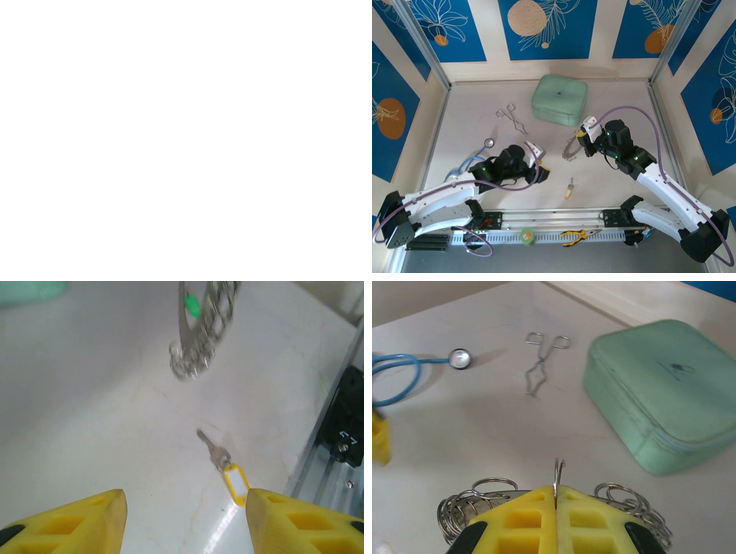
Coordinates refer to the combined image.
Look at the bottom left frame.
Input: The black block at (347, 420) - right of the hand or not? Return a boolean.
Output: true
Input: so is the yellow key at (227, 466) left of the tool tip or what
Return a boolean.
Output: false
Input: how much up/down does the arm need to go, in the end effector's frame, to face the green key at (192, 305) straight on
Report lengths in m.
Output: 0.080 m up
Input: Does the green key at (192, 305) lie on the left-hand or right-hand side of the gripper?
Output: right
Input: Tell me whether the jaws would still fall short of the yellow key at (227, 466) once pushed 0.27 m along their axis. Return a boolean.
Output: false
